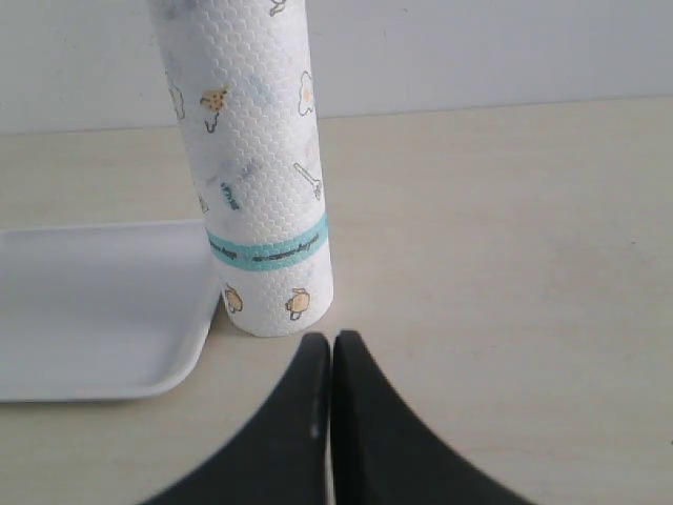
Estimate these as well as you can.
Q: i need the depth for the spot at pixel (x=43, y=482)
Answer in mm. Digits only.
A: 291
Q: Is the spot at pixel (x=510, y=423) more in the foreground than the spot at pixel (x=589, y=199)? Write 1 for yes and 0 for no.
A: 1
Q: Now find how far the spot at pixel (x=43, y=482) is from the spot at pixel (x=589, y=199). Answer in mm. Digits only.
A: 458
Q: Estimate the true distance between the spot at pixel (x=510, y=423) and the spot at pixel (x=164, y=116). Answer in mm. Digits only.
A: 581
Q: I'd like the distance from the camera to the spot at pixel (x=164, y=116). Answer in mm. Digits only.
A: 695
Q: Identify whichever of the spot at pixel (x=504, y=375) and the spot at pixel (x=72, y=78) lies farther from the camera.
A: spot at pixel (x=72, y=78)
